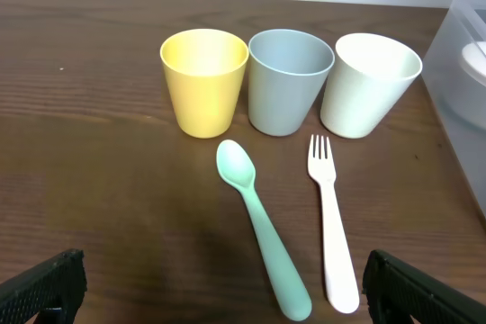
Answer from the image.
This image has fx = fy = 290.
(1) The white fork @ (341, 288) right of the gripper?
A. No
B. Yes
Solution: B
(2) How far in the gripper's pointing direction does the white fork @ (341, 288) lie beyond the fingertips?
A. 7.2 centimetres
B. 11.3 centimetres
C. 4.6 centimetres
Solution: A
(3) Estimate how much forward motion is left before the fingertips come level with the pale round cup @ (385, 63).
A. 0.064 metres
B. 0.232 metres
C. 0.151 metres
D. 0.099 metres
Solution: B
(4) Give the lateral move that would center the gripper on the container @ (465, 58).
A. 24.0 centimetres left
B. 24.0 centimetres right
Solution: B
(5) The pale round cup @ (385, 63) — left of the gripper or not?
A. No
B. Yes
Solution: A
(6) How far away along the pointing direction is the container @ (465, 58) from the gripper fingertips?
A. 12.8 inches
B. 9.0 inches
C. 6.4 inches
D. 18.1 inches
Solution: B
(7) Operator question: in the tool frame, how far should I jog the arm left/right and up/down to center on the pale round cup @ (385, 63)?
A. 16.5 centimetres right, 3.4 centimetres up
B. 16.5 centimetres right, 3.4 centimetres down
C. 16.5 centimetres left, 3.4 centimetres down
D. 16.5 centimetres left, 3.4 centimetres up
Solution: A
